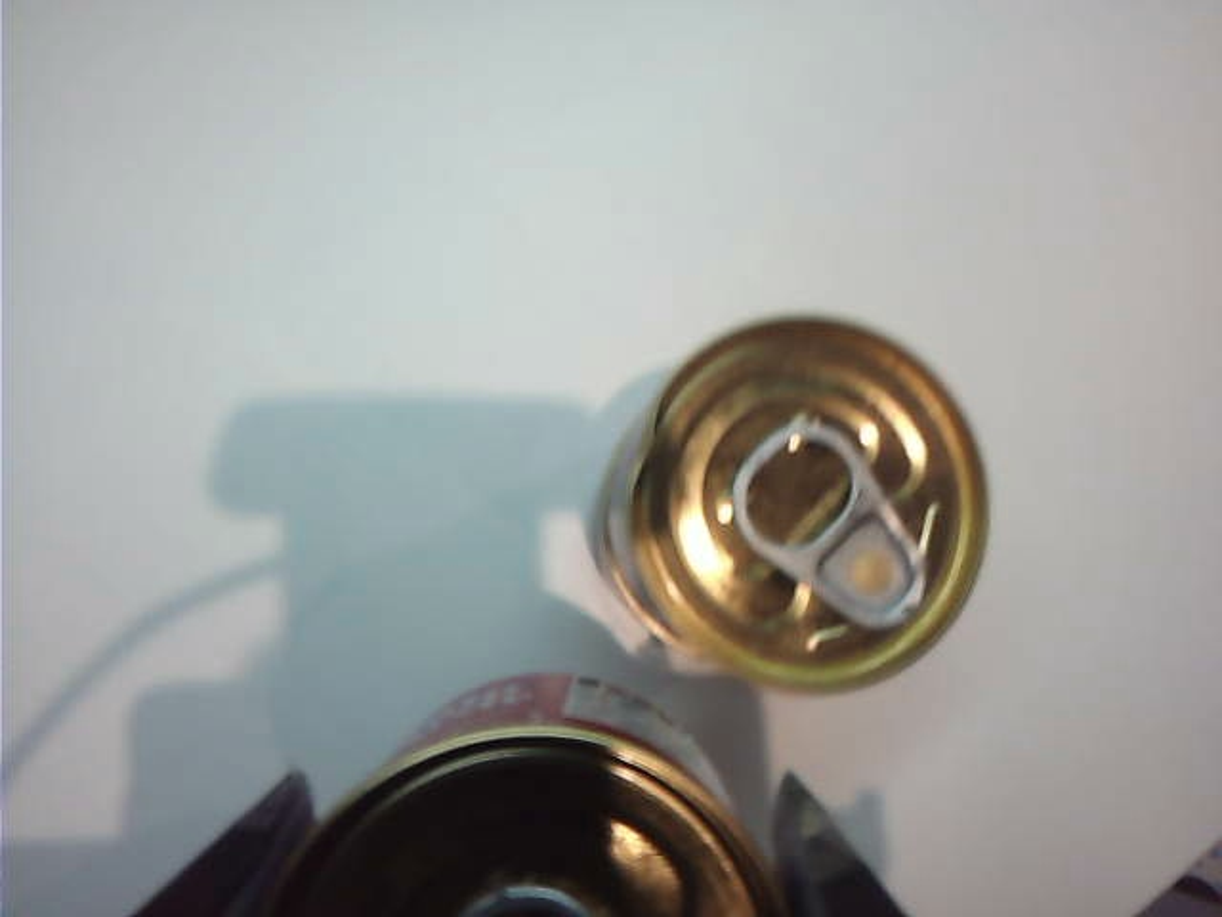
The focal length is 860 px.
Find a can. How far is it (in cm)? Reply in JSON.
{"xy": [791, 516], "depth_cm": 12.6}
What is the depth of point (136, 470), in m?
0.184
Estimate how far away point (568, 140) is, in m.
0.202
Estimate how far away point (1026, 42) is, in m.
0.217
